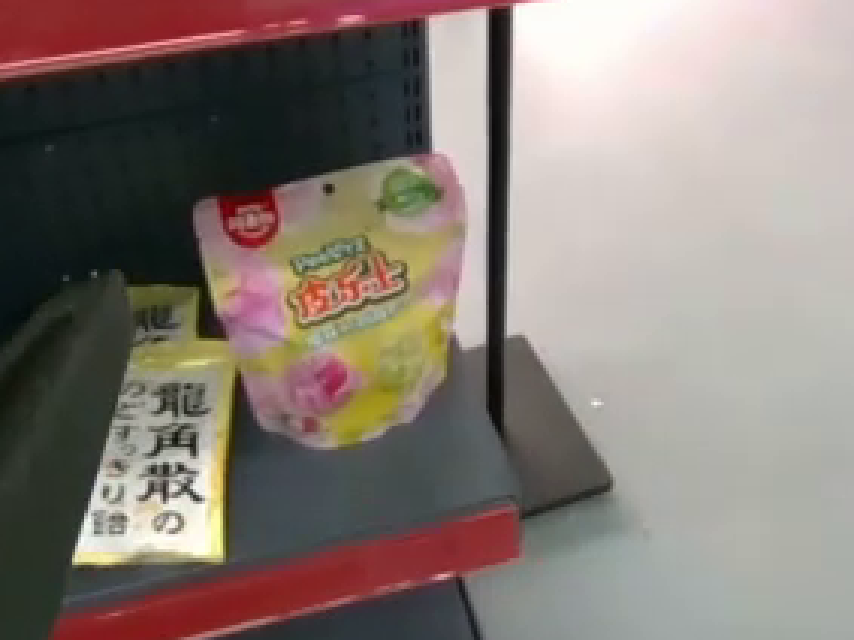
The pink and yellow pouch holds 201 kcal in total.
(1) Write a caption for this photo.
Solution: Colourful packets sit on a dark shelf with red edging, beside a pale floor.
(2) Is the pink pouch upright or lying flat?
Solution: The pink pouch is standing upright.
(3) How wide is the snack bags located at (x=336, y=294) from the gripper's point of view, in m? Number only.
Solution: 0.162
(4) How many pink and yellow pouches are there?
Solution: There is one pink and yellow pouch.
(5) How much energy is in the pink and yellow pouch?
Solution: 201 kcal
